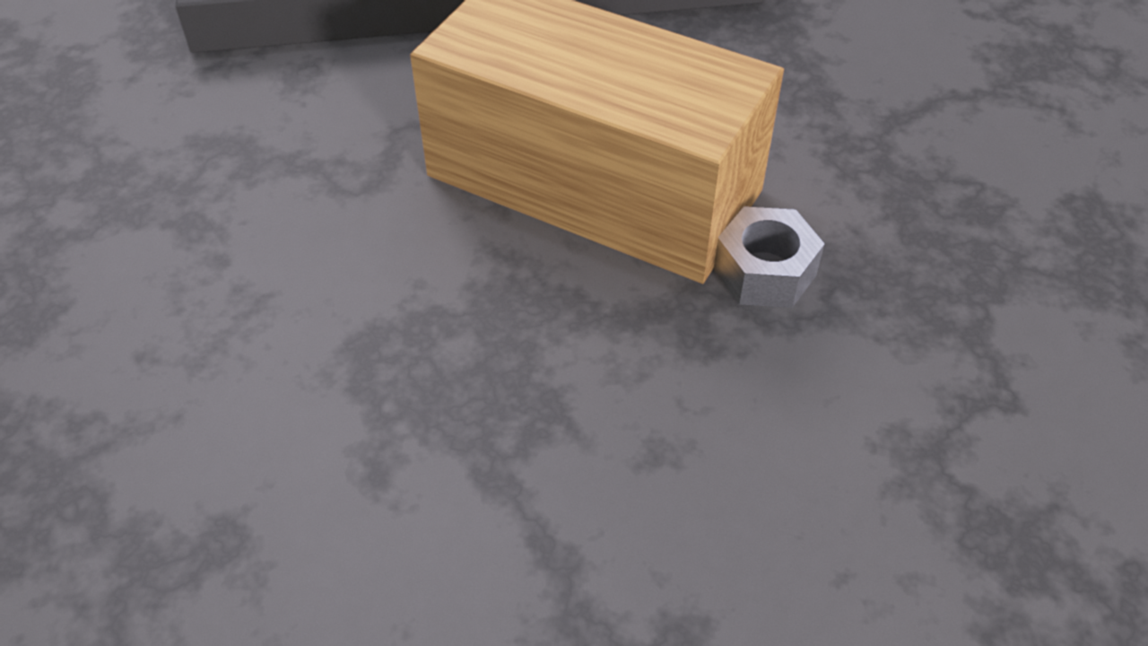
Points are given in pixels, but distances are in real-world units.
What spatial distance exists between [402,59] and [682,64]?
0.12 metres

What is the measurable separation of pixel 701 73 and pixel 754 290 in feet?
0.20

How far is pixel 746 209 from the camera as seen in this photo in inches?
12.49

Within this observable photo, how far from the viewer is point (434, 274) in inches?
12.60

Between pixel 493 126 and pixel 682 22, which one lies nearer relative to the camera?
pixel 493 126

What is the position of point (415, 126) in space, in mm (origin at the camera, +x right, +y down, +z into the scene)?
(-52, -64, 361)

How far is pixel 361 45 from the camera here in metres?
0.39

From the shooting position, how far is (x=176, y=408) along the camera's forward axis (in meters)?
0.29

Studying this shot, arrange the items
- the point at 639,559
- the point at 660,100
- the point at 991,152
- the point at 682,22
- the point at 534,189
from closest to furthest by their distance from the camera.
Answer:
the point at 639,559
the point at 660,100
the point at 534,189
the point at 991,152
the point at 682,22

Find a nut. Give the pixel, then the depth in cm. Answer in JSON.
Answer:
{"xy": [776, 240], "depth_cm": 32.0}

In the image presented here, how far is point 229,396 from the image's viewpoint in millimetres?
293

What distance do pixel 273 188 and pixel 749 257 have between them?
0.487 feet

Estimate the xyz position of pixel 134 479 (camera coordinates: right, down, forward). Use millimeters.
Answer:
(-110, 39, 276)

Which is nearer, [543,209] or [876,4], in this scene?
[543,209]

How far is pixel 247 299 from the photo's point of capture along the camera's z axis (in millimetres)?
314

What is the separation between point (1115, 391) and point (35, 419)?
284 mm

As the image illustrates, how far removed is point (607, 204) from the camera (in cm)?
31.3

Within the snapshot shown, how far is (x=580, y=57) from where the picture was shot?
30.8 centimetres
